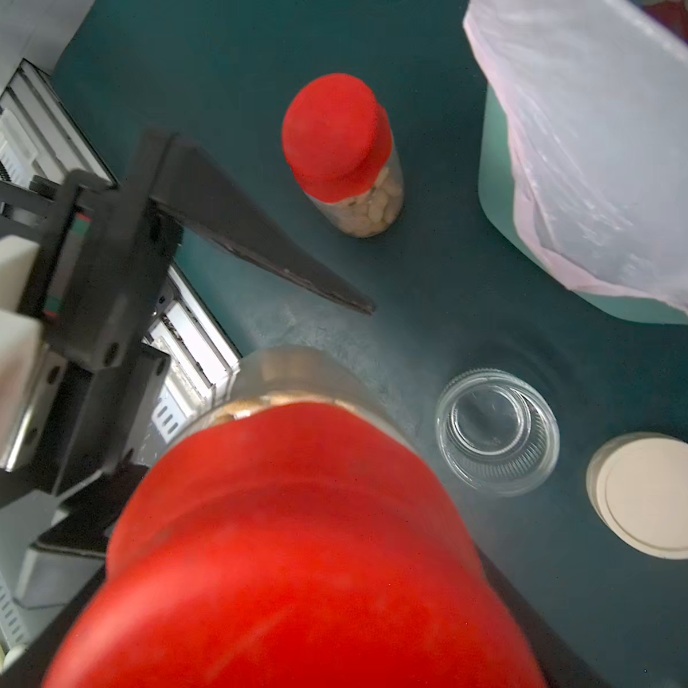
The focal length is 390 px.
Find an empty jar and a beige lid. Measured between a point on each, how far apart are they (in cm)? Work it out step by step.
Empty jar: at (497, 431), depth ~ 32.8 cm
Beige lid: at (661, 494), depth ~ 27.6 cm
Gap in the image plane ~ 9.4 cm
Depth gap = 32.8 - 27.6 = 5.2 cm
Distance = sqrt(gap in the image plane**2 + depth gap**2) = sqrt(9.4**2 + 5.2**2) = 10.7 cm
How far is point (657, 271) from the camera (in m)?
0.128
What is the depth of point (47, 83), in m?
0.530
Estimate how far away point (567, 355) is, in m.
0.314
